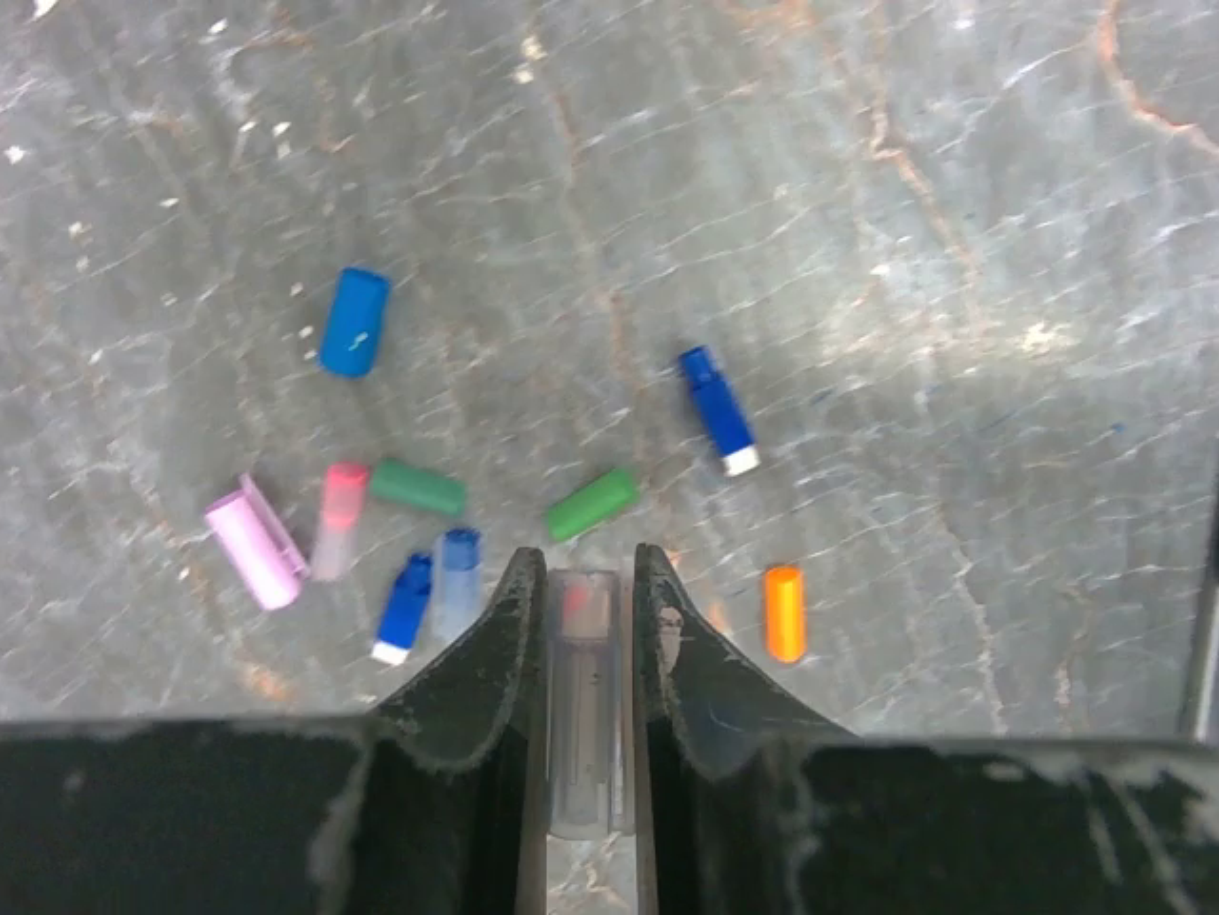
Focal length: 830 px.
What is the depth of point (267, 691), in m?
0.31
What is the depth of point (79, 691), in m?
0.31
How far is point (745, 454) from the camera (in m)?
0.26
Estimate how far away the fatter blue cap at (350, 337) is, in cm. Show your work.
True span ≈ 3.4 cm
Edges: (341, 376), (368, 271)
Span in pixels = √((368 − 341)² + (376 − 271)²) = 108 px
Distance = focal length × true span / span in pixels = 830 × 3.4 / 108 = 26.1 cm
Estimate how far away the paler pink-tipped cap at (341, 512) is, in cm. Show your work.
True span ≈ 4.0 cm
Edges: (332, 577), (349, 462)
Span in pixels = √((349 − 332)² + (577 − 462)²) = 116 px
Distance = focal length × true span / span in pixels = 830 × 4.0 / 116 = 28.6 cm
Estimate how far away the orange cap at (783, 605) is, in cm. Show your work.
True span ≈ 3.4 cm
Edges: (781, 565), (787, 662)
Span in pixels = √((787 − 781)² + (662 − 565)²) = 97 px
Distance = focal length × true span / span in pixels = 830 × 3.4 / 97 = 29.1 cm
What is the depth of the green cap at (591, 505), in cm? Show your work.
True span ≈ 3.4 cm
Edges: (548, 532), (634, 479)
Span in pixels = √((634 − 548)² + (532 − 479)²) = 101 px
Distance = focal length × true span / span in pixels = 830 × 3.4 / 101 = 27.9 cm
